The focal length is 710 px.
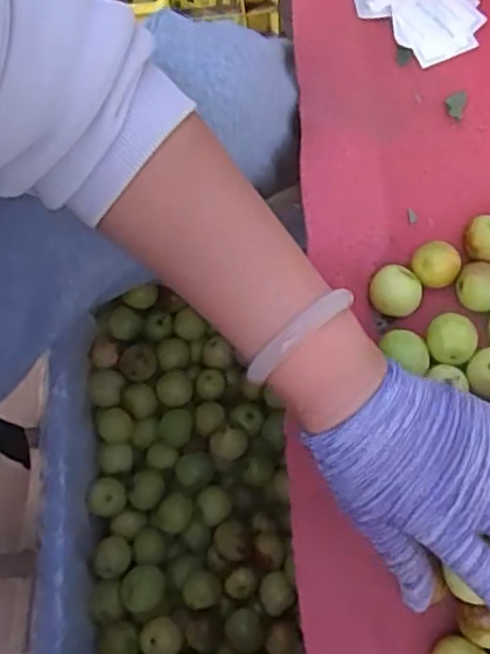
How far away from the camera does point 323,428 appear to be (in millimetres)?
386

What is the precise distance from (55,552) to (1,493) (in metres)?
0.249

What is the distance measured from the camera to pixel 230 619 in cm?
62.3

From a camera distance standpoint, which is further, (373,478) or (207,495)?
(207,495)

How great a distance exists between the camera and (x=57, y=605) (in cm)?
58.4

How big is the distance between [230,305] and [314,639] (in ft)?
0.673

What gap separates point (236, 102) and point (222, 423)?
30.7 cm

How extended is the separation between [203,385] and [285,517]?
0.140m

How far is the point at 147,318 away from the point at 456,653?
1.350ft

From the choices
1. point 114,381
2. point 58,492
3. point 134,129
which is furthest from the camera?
point 114,381

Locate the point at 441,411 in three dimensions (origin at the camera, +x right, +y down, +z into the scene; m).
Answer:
(0.108, 0.045, 0.387)

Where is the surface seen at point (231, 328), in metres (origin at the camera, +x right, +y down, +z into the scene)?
(-0.006, 0.000, 0.387)

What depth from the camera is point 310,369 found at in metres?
0.376

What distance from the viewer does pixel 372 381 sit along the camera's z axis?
0.382 meters

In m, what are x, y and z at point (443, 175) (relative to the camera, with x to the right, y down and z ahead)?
(0.148, -0.113, 0.509)

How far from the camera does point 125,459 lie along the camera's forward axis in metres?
0.677

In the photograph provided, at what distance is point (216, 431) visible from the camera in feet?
2.132

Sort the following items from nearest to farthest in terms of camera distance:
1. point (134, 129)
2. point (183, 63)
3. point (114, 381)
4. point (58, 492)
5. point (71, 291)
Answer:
1. point (134, 129)
2. point (183, 63)
3. point (71, 291)
4. point (58, 492)
5. point (114, 381)

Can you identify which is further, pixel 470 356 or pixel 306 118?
pixel 306 118

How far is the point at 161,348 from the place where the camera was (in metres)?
0.696

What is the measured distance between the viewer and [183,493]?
2.144ft

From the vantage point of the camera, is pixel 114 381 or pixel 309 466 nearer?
pixel 309 466

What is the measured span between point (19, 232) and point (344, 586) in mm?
292
